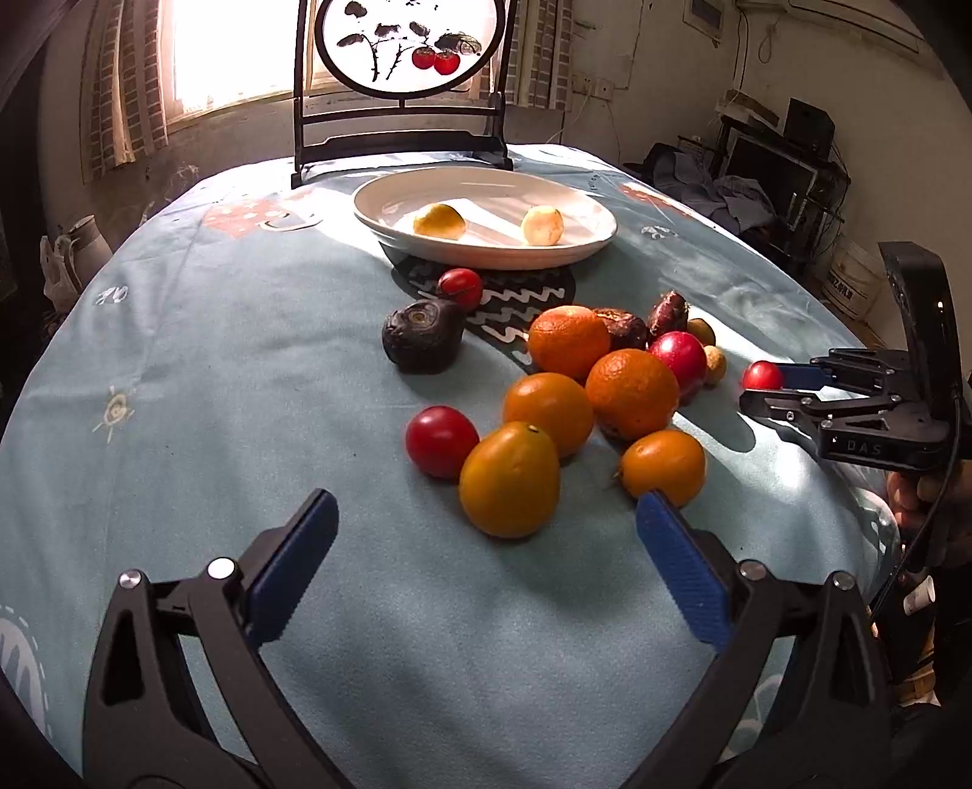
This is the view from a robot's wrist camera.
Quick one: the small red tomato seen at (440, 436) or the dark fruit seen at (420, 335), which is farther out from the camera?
Farther: the dark fruit

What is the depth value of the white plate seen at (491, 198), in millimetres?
404 mm or so.

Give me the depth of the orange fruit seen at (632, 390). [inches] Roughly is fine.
Somewhere near 6 in.

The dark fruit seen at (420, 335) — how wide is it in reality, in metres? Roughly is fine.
About 0.04 m across.

